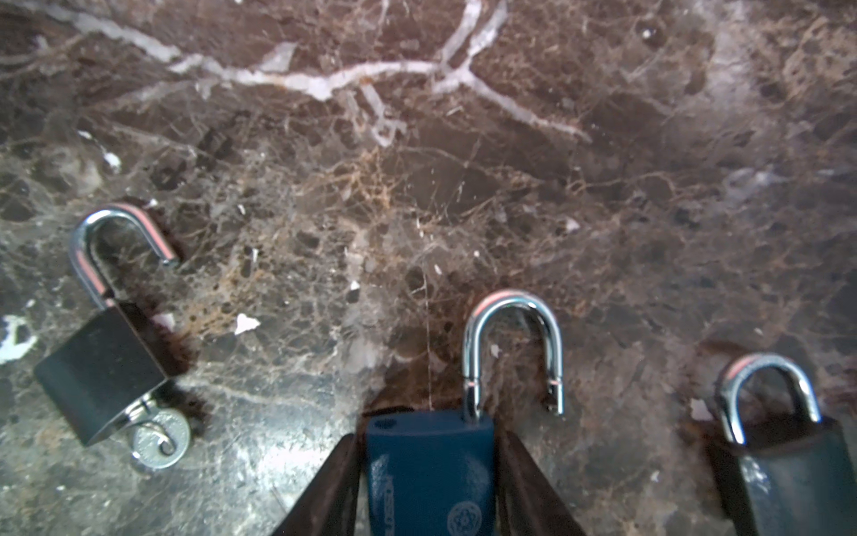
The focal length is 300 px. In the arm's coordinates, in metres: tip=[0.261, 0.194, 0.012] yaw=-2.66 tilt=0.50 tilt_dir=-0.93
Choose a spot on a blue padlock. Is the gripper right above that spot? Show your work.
Blue padlock: at (429, 468)
Where the gripper would land: (421, 450)
Error right in the image ≈ 0.003 m
Error up in the image ≈ 0.004 m
Image right, in the arm's axes = (cos(yaw), sin(yaw)) = (cos(-2.66), sin(-2.66)) = (-0.886, -0.463)
Image up, in the arm's axes = (-sin(yaw), cos(yaw)) = (0.463, -0.886)
Move = error right × image right + error up × image up = 0.003 × (-0.886, -0.463) + 0.004 × (0.463, -0.886) = (-0.001, -0.005) m
Goal = tip + move = (0.261, 0.194) + (-0.001, -0.005) = (0.260, 0.189) m
Distance to move = √((-0.001)² + (-0.005)²) = 0.005 m
Lined up (within 0.02 m)? 0.005 < 0.02, so yes
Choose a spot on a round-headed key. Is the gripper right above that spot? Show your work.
Round-headed key: at (160, 438)
Where the gripper would land: (421, 450)
Error right in the image ≈ -0.082 m
Error up in the image ≈ 0.003 m
Image right, in the arm's axes = (cos(yaw), sin(yaw)) = (cos(-2.66), sin(-2.66)) = (-0.886, -0.463)
Image up, in the arm's axes = (-sin(yaw), cos(yaw)) = (0.463, -0.886)
Move = error right × image right + error up × image up = -0.082 × (-0.886, -0.463) + 0.003 × (0.463, -0.886) = (0.074, 0.035) m
Goal = tip + move = (0.261, 0.194) + (0.074, 0.035) = (0.335, 0.229) m
Distance to move = √(0.074² + 0.035²) = 0.082 m
Lined up (within 0.02 m)? 0.082 ≥ 0.02, so no
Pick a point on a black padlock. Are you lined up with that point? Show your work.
Black padlock: at (99, 375)
Where the gripper would land: (421, 450)
Error right in the image ≈ -0.095 m
Error up in the image ≈ 0.023 m
Image right, in the arm's axes = (cos(yaw), sin(yaw)) = (cos(-2.66), sin(-2.66)) = (-0.886, -0.463)
Image up, in the arm's axes = (-sin(yaw), cos(yaw)) = (0.463, -0.886)
Move = error right × image right + error up × image up = -0.095 × (-0.886, -0.463) + 0.023 × (0.463, -0.886) = (0.095, 0.024) m
Goal = tip + move = (0.261, 0.194) + (0.095, 0.024) = (0.356, 0.218) m
Distance to move = √(0.095² + 0.024²) = 0.098 m
Lined up (within 0.02 m)? 0.098 ≥ 0.02, so no
